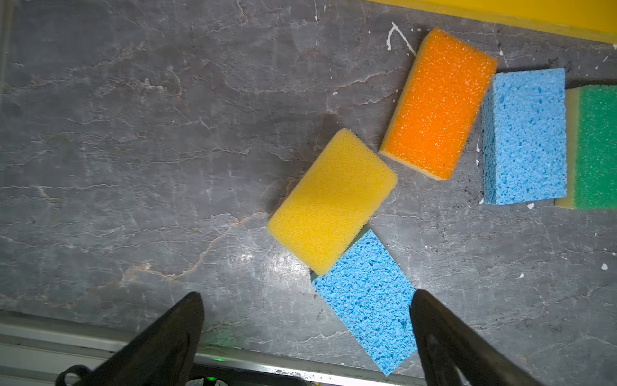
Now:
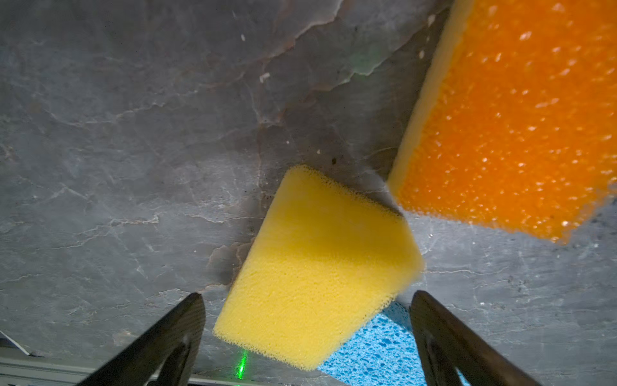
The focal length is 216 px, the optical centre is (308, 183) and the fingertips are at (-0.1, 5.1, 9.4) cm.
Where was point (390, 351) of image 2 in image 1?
[375, 272]
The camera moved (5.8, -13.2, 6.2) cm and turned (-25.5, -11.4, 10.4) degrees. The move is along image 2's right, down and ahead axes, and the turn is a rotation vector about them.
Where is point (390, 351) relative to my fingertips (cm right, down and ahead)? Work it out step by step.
Same point in image 1: (375, 272)
Lens distortion: small
Corrected for the turn = (375, 272) rotated by (25.5, 11.4, -10.4) degrees = (427, 157)
Parallax in y = 157 - 351 = -194 px
Pixels from centre = 157 - 183 = -26 px
Depth = (focal length * move down - pixels from centre * move ahead) / parallax = (216 * (-13.2) - (-26) * 6.2) / (-194) = (-2851.2 - (-161.2)) / (-194) = -2690 / (-194) = 13.9 cm
Right of the camera ~ 5.3 cm
Down from the camera ~ 10.1 cm
From the fingertips = (right, down, depth) - fingertips = (5.3, 10.1, 13.9) - (-0.1, 5.1, 9.4) = (5.4, 5.0, 4.5) cm
Would closing now pinch that exact spot? no
